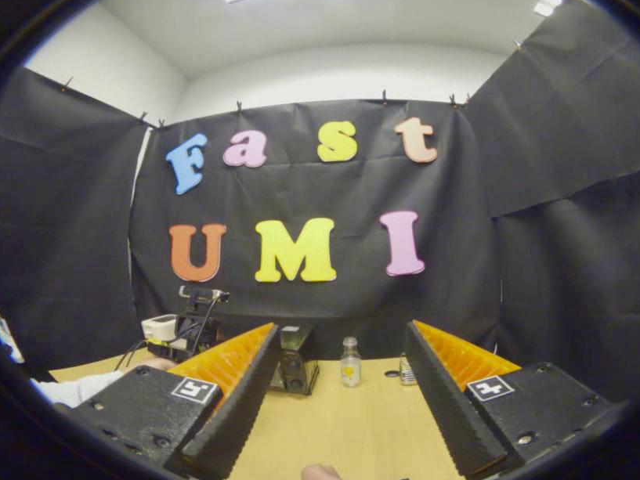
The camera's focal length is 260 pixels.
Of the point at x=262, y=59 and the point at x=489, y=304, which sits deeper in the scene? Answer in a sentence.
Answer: The point at x=262, y=59 is further away.
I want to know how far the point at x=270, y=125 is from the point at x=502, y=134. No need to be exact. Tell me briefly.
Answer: 120 centimeters
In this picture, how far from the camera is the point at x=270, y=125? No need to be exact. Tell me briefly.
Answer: Approximately 122 centimeters.
